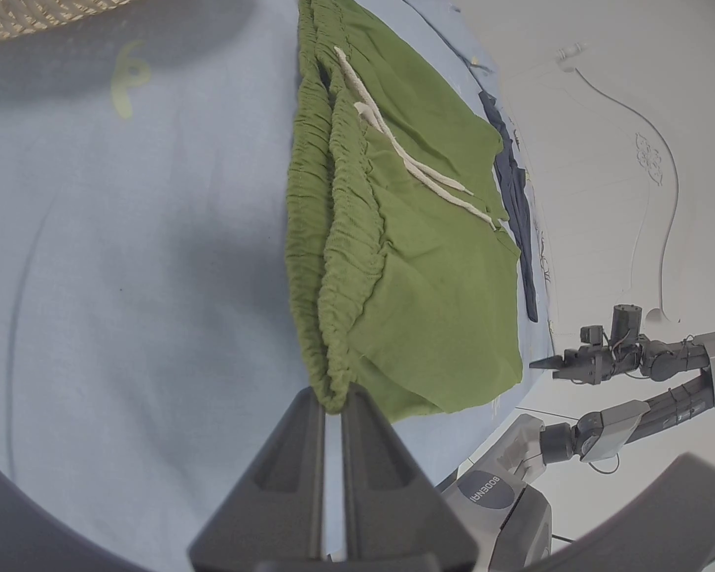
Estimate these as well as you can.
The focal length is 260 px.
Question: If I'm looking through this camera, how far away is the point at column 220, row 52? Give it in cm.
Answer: 10.5cm

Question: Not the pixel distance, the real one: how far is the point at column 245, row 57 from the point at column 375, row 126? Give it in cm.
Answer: 10.3cm

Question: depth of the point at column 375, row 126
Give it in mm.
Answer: 162mm

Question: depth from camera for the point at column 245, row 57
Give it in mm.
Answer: 118mm

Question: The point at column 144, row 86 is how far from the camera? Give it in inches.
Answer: 3.0in

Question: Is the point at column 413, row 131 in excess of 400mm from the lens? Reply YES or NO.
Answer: NO

